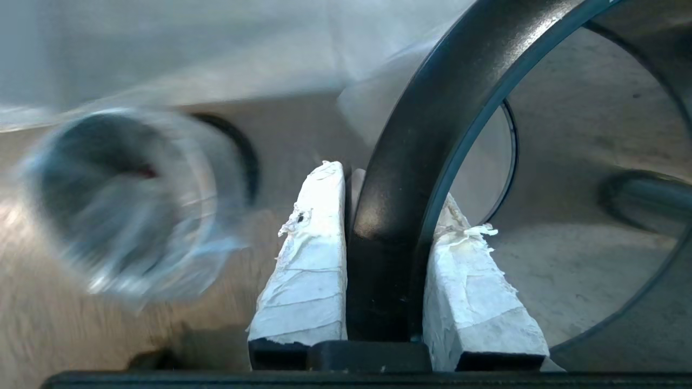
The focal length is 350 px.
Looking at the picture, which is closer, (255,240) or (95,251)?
(95,251)

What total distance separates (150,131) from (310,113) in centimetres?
35.6

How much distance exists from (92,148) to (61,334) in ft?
1.677

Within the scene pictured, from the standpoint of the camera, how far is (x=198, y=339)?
2.395 ft

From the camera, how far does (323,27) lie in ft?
2.267

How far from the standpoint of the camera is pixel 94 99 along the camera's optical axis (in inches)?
25.70

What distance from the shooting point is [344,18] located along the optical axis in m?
0.695

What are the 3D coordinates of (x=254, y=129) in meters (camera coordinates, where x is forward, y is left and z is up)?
(0.695, 0.184, 0.133)

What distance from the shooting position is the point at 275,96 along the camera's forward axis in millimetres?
693

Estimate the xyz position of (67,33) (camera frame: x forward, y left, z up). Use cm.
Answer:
(63.4, 51.2, 30.0)

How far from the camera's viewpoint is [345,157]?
708mm

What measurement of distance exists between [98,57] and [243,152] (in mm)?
314

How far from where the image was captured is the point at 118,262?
415mm

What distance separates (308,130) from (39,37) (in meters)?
0.508

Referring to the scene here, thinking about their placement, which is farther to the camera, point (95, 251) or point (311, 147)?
point (311, 147)

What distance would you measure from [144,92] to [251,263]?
15.49 inches

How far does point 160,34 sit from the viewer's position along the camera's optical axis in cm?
65.5

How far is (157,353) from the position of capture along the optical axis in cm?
72.3

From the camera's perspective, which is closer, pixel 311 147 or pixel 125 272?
pixel 125 272

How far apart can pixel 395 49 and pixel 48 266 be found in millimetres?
809

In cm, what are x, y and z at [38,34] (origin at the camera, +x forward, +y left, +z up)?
(62.6, 55.8, 29.3)
